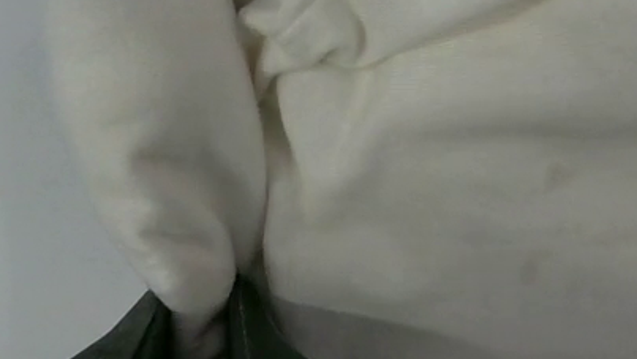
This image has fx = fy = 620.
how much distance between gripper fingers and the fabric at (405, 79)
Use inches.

approx. 2.8 inches

